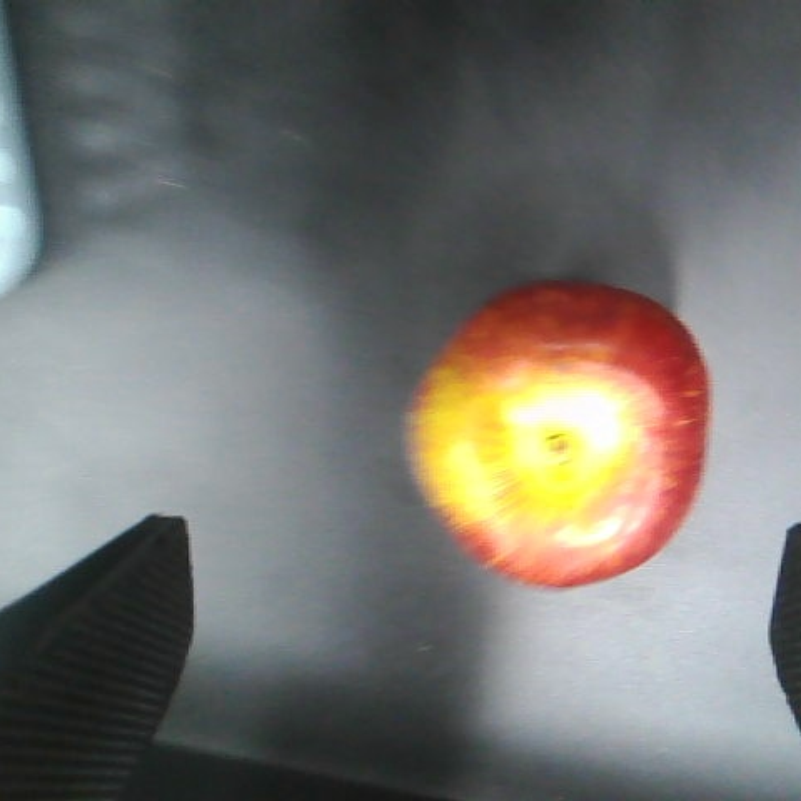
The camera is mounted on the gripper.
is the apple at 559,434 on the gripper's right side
Yes.
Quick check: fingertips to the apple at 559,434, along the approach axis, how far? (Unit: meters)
0.061 meters.
